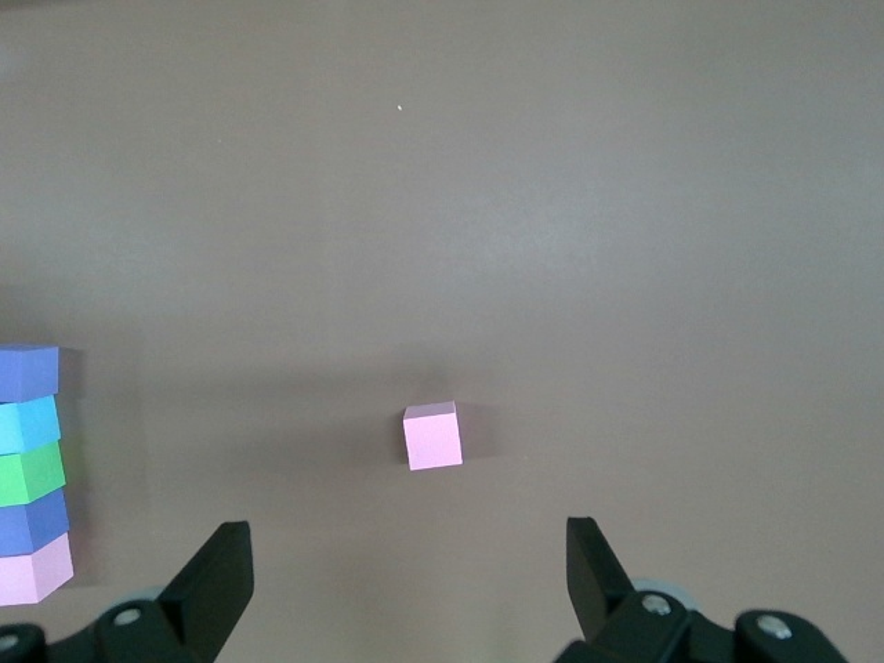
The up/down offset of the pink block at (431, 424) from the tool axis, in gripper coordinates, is 3.7 inches down.
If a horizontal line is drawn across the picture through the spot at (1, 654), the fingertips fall above it.
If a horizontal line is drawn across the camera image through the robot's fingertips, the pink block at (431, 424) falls above it.
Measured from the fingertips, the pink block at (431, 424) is 17.5 inches away.
